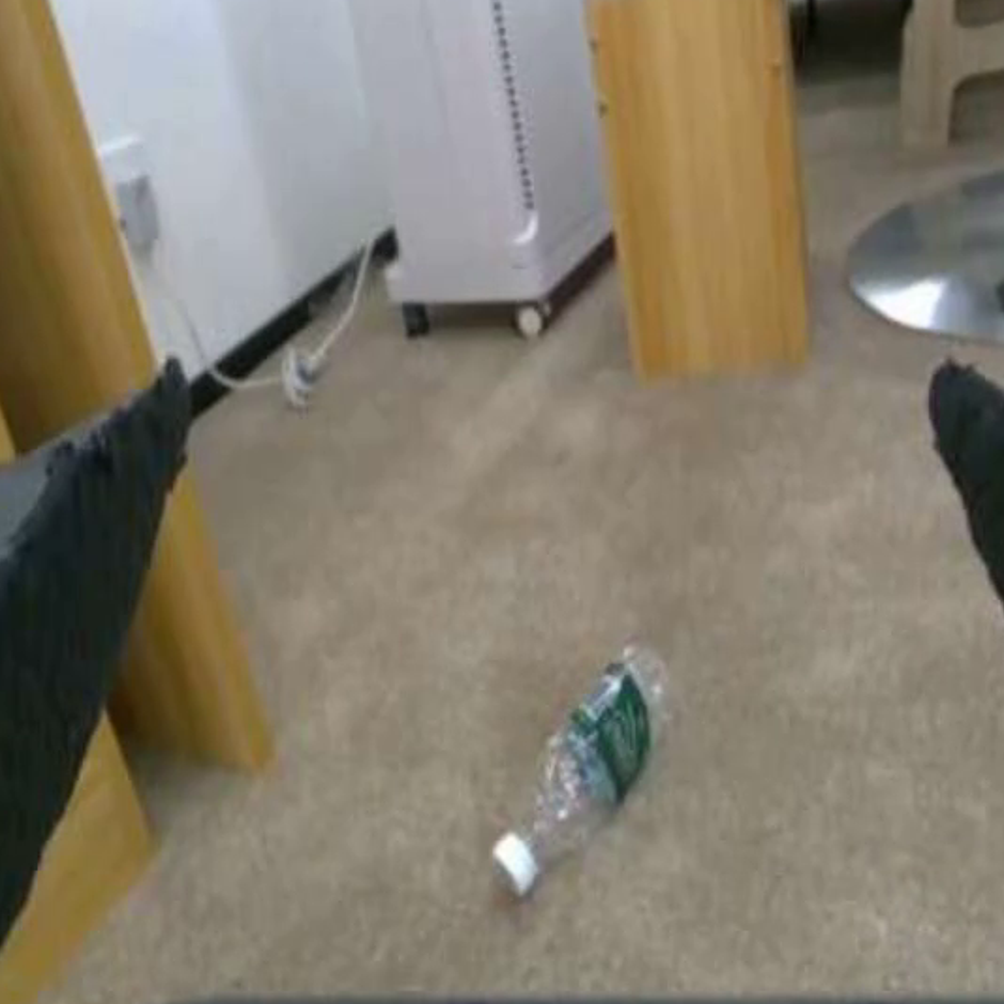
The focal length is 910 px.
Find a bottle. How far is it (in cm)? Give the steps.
Location: (585, 762)
Endpoints: (547, 748), (621, 803)
Size in the image = √((621 - 547)² + (803 - 748)²) = 92 px
Physical size ≈ 6.7 cm
Depth = focal length · physical size / size in the image = 910 · 6.7 / 92 = 66.3 cm
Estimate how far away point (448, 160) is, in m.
1.463
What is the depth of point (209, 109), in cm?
164.6
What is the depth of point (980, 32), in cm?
162.9
